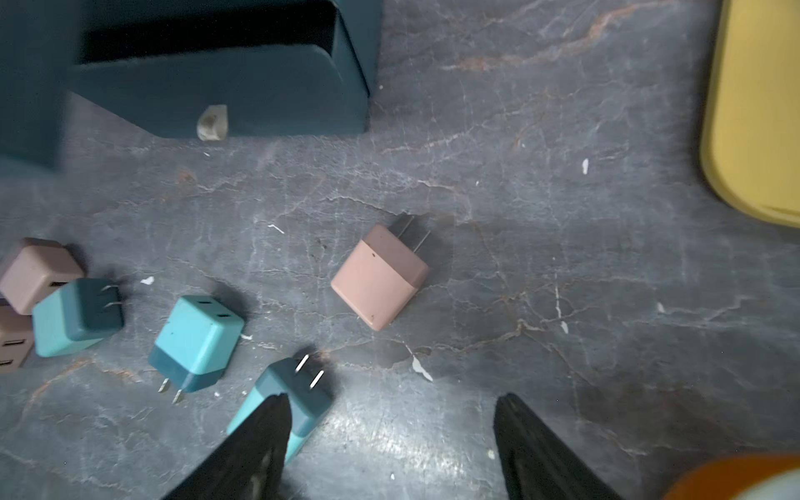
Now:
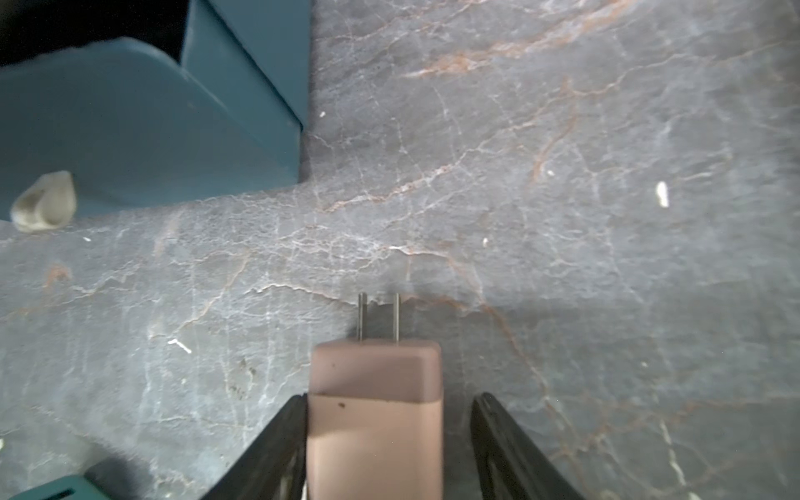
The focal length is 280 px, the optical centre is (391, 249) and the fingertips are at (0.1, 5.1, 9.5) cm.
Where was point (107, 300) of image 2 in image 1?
[223, 196]
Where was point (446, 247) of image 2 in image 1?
[453, 184]
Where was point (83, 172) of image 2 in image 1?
[235, 107]
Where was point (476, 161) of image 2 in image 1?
[479, 133]
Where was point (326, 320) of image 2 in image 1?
[373, 221]
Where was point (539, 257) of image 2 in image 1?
[507, 195]
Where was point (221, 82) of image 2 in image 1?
[343, 68]
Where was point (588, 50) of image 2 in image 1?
[561, 68]
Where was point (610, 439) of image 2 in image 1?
[527, 294]
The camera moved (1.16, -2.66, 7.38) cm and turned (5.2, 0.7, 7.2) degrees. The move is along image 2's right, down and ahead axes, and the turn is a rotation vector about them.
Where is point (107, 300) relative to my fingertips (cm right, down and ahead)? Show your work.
Same point in image 1: (223, 196)
Lens distortion: small
Without the rotation = (223, 196) rotated by (-5.2, -0.7, -7.2) degrees = (216, 243)
Disparity in x = 216 - 107 = 109 px
Pixels from centre = 216 - 391 = -175 px
Depth = (focal length * move right - pixels from centre * move ahead) / disparity = (280 * 1.16 - (-175) * 7.38) / 109 = (324.8 - (-1291.5)) / 109 = 1616.3 / 109 = 14.8 cm
Right of the camera = (x - centre x) * depth / focal length = (107 - 391) * 14.8 / 280 = -15.0 cm
Down from the camera = (y - centre y) * depth / focal length = (300 - 249) * 14.8 / 280 = 2.7 cm
From the fingertips = (right, down, depth) - fingertips = (-15.0, 2.7, 14.8) - (0.1, 5.1, 9.5) = (-15.1, -2.4, 5.3) cm
Would closing now pinch that exact spot? no
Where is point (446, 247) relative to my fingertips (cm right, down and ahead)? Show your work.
Same point in image 1: (453, 184)
Lens distortion: small, but non-square pixels can throw off triangulation
Estimated depth ~ 11.3 cm
Right of the camera = (x - centre x) * depth / focal length = (446 - 391) * 11.3 / 280 = 2.2 cm
Down from the camera = (y - centre y) * depth / focal length = (247 - 249) * 11.3 / 280 = -0.1 cm
From the fingertips = (right, down, depth) - fingertips = (2.2, -0.1, 11.3) - (0.1, 5.1, 9.5) = (2.1, -5.2, 1.8) cm
Would closing now pinch that exact spot? no
